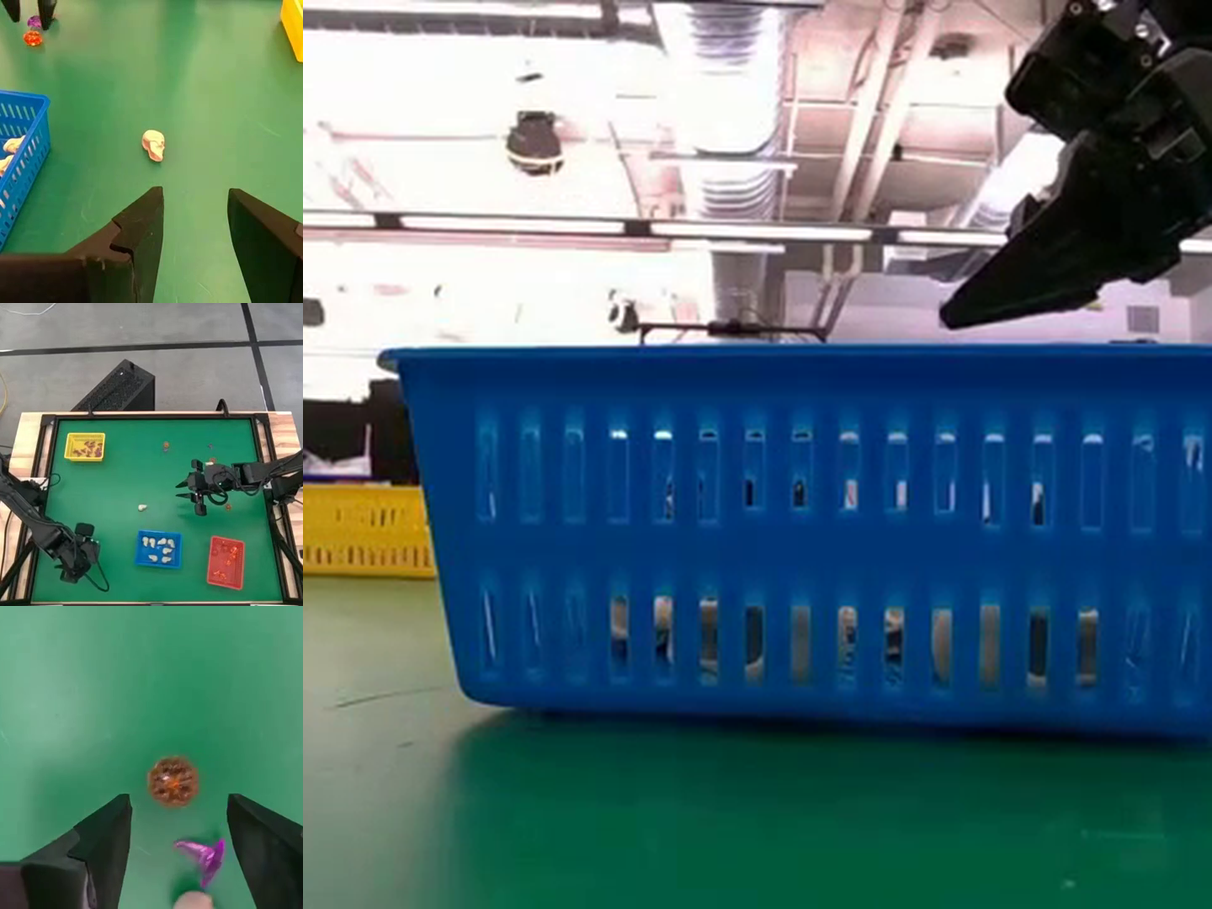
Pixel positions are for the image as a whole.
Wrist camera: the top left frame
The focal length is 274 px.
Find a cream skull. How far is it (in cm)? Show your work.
Position in the image: (154, 144)
Endpoints: (153, 129), (153, 161)
Size in the image = 161 - 129 = 32 px
Physical size: about 3.1 cm
Distance from the camera = focal length * physical size / size in the image = 274 * 3.1 / 32 = 26.5 cm
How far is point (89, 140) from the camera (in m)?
0.286
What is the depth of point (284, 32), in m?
0.436
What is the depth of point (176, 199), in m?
0.252
